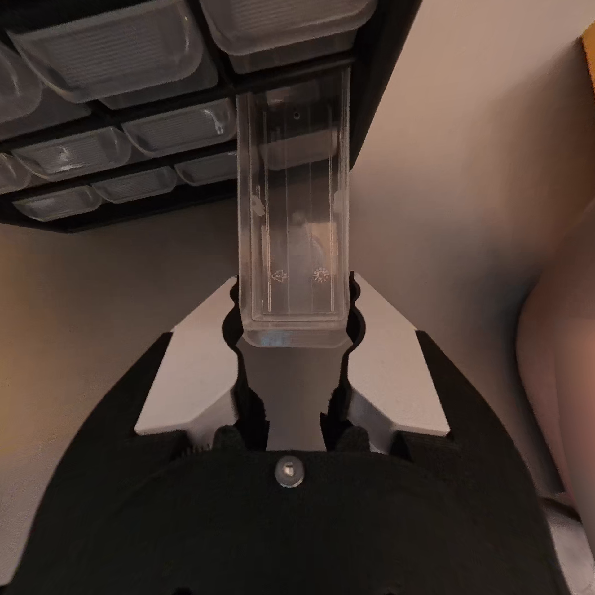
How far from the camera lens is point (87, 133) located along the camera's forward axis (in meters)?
0.123

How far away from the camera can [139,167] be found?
0.541ft

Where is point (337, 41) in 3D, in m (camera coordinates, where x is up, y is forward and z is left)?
(0.105, 0.102, -0.016)

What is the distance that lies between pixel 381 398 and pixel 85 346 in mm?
295

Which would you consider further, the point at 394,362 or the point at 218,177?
the point at 218,177

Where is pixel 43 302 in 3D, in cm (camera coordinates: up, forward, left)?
(-0.5, 24.5, 24.9)

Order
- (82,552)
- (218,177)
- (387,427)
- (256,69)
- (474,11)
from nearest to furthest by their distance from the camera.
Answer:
1. (82,552)
2. (387,427)
3. (256,69)
4. (218,177)
5. (474,11)

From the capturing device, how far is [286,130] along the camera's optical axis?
0.468 ft

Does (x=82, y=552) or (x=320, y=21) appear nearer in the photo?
(x=82, y=552)

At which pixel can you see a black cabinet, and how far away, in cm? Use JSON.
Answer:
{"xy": [376, 96], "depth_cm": 12.1}

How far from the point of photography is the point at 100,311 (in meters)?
0.243

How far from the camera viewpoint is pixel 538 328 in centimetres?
19.2

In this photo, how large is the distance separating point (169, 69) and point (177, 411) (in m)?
0.111

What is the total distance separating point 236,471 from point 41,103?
0.158 m

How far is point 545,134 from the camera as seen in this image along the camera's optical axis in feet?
0.685

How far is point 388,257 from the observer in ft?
0.741

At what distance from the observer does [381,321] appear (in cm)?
9.5

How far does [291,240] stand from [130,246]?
0.575 feet
